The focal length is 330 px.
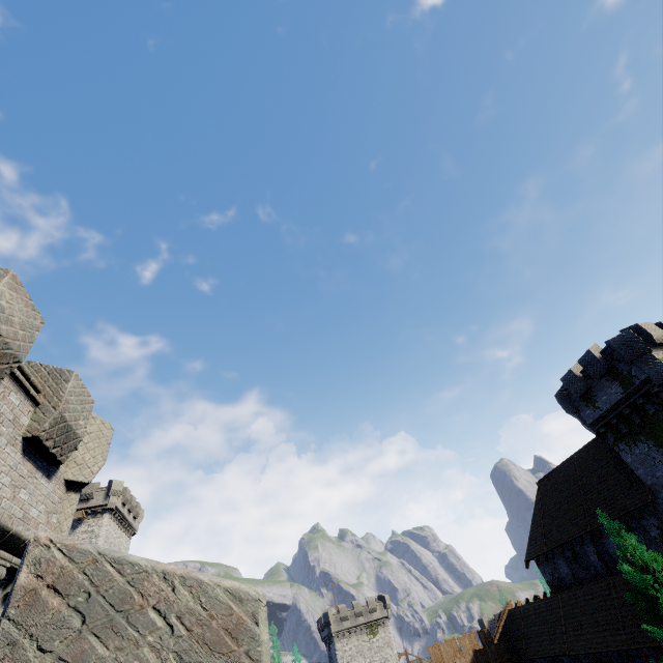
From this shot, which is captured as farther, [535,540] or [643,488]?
[535,540]

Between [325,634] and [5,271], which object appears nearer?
[5,271]

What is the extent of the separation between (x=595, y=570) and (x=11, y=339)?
37372 mm

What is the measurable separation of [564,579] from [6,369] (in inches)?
1560

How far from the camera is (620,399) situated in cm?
2241

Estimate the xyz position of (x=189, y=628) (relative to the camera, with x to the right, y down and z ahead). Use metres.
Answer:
(-0.70, 1.46, 1.63)

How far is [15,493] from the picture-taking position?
22.0 ft

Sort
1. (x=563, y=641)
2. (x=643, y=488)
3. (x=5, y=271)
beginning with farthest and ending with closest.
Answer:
(x=563, y=641), (x=643, y=488), (x=5, y=271)

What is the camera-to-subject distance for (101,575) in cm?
173

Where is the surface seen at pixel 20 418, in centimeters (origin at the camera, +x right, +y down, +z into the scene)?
(-657, 183, 700)

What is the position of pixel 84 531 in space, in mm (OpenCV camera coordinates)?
(-28136, 22827, 37750)

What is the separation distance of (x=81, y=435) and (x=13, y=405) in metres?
1.91

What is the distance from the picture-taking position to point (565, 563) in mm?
27812

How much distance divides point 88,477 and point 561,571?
36.4 meters

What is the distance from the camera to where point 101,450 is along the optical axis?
31.1 ft

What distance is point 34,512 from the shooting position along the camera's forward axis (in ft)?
23.8

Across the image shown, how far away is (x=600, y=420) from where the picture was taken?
78.4 feet

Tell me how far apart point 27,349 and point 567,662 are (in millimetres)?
38249

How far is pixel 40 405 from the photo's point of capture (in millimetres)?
7555

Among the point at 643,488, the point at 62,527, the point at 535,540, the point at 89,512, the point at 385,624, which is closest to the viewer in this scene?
the point at 62,527

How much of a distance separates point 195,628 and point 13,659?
76 cm

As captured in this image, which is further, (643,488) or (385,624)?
(385,624)

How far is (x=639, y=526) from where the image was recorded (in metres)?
22.3
